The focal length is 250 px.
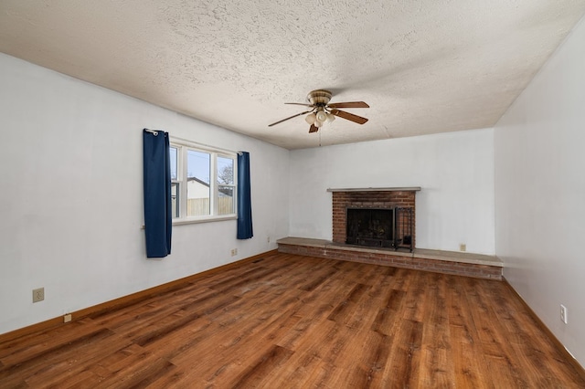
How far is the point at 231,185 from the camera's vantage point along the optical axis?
469 centimetres

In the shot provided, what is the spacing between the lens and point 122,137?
2.99 meters

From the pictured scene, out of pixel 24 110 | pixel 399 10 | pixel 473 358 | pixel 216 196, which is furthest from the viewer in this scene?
pixel 216 196

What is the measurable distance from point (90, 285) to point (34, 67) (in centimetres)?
223

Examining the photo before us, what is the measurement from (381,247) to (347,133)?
2.32 meters

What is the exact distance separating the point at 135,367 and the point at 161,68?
2554 millimetres

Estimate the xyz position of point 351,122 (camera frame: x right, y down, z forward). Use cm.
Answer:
(95, -116, 397)

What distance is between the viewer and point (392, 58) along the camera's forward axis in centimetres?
218

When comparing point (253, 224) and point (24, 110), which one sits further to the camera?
point (253, 224)

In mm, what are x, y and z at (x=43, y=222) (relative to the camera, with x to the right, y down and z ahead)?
(-2397, 268, 2363)

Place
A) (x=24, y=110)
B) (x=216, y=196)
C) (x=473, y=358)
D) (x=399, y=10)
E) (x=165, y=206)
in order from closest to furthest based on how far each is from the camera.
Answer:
(x=399, y=10)
(x=473, y=358)
(x=24, y=110)
(x=165, y=206)
(x=216, y=196)

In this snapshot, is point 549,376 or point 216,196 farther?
point 216,196

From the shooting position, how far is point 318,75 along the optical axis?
8.08 feet

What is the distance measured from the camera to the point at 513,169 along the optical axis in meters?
3.16

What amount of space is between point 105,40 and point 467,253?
565 cm

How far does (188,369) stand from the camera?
5.90 feet

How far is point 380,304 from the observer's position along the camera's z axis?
9.57 ft

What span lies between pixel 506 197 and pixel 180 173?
4735mm

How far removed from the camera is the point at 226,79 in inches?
101

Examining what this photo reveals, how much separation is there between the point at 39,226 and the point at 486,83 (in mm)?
4754

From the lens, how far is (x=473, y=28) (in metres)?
1.78

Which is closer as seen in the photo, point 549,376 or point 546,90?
point 549,376

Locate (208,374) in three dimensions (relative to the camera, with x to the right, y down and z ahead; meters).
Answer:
(-0.59, 1.28, 1.74)
